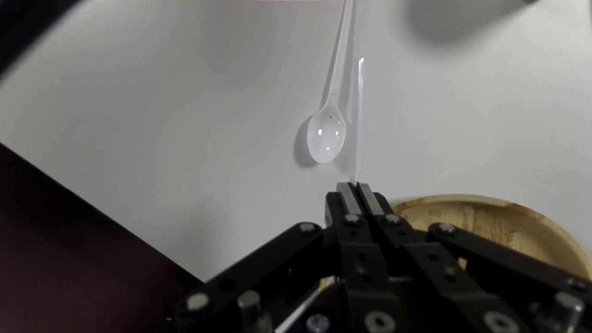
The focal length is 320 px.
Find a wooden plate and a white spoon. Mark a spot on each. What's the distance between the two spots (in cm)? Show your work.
Wooden plate: pixel (508, 226), depth ≈ 29.7 cm
White spoon: pixel (327, 132), depth ≈ 31.2 cm
Gap across the image ≈ 19.0 cm
Depth gap = 31.2 - 29.7 = 1.5 cm
Straight-line distance = √(gap across the image² + depth gap²) = √(19.0² + 1.5²) = 19.1 cm
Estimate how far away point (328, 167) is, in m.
0.329
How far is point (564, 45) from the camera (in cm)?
27.6
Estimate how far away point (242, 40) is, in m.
0.321
